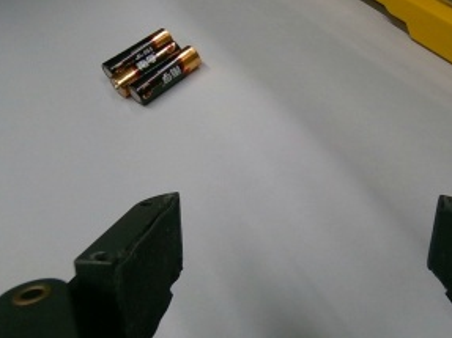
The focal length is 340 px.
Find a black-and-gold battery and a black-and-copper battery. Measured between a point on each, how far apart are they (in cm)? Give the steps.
Black-and-gold battery: at (134, 71), depth ≈ 21.2 cm
Black-and-copper battery: at (170, 71), depth ≈ 21.6 cm
Gap in the image plane ≈ 2.1 cm
Depth gap = 21.6 − 21.2 = 0.4 cm
Total distance = √(gap in the image plane² + depth gap²) = √(2.1² + 0.4²) = 2.1 cm
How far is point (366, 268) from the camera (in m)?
0.153
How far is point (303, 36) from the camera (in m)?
0.246
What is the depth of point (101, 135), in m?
0.201
